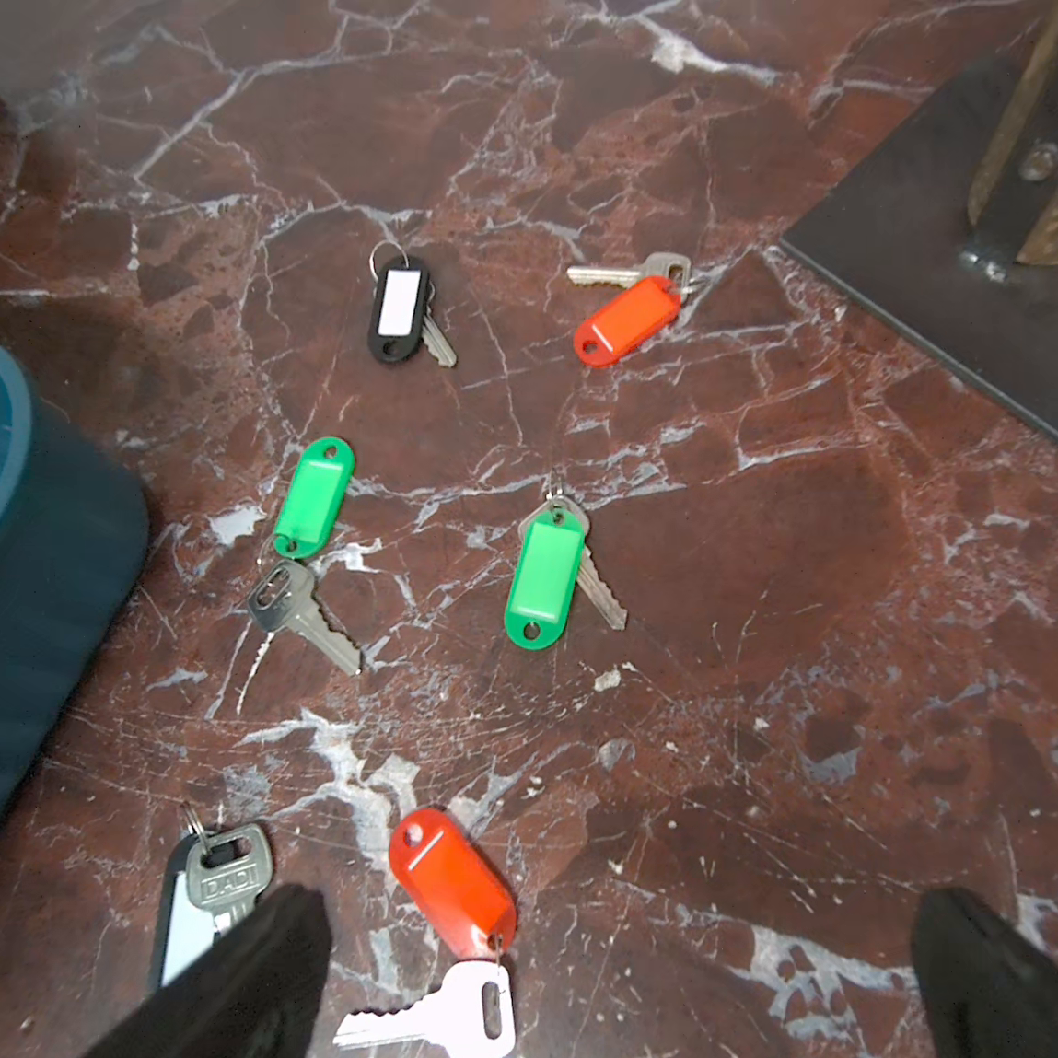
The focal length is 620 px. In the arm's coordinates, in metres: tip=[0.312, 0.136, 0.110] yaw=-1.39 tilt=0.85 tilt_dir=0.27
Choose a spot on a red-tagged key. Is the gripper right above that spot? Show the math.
Red-tagged key: pixel (458, 891)
Spot straight below the gripper: (655, 865)
Gap right in the image: about -0.060 m
Gap up in the image: about -0.007 m
Image right, in the arm's axes = (cos(yaw), sin(yaw)) = (cos(-1.39), sin(-1.39)) = (0.180, -0.984)
Image up, in the arm's axes = (-sin(yaw), cos(yaw)) = (0.984, 0.180)
Move = gap right * image right + gap up * image up = -0.060 * (0.180, -0.984) + (-0.007) * (0.984, 0.180) = (-0.018, 0.058) m
New position = tip + move = (0.312, 0.136) + (-0.018, 0.058) = (0.294, 0.194) m
Length of the move = sqrt((-0.018)^2 + 0.058^2) = 0.061 m
Lined up (within 0.02 m)? 0.061 >= 0.02, so no
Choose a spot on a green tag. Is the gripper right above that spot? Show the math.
Green tag: pixel (329, 462)
Spot straight below the gripper: (655, 865)
Gap right in the image: about -0.127 m
Gap up in the image: about 0.134 m
Image right, in the arm's axes = (cos(yaw), sin(yaw)) = (cos(-1.39), sin(-1.39)) = (0.180, -0.984)
Image up, in the arm's axes = (-sin(yaw), cos(yaw)) = (0.984, 0.180)
Move = gap right * image right + gap up * image up = -0.127 * (0.180, -0.984) + 0.134 * (0.984, 0.180) = (0.109, 0.149) m
New position = tip + move = (0.312, 0.136) + (0.109, 0.149) = (0.421, 0.285) m
Length of the move = sqrt(0.109^2 + 0.149^2) = 0.185 m
Lined up (within 0.02 m)? 0.185 >= 0.02, so no
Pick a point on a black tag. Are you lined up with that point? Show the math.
Black tag: pixel (402, 289)
Spot straight below the gripper: (655, 865)
Gap right in the image: about -0.105 m
Gap up in the image: about 0.209 m
Image right, in the arm's axes = (cos(yaw), sin(yaw)) = (cos(-1.39), sin(-1.39)) = (0.180, -0.984)
Image up, in the arm's axes = (-sin(yaw), cos(yaw)) = (0.984, 0.180)
Move = gap right * image right + gap up * image up = -0.105 * (0.180, -0.984) + 0.209 * (0.984, 0.180) = (0.187, 0.141) m
New position = tip + move = (0.312, 0.136) + (0.187, 0.141) = (0.499, 0.277) m
Length of the move = sqrt(0.187^2 + 0.141^2) = 0.234 m
Lined up (within 0.02 m)? 0.234 >= 0.02, so no
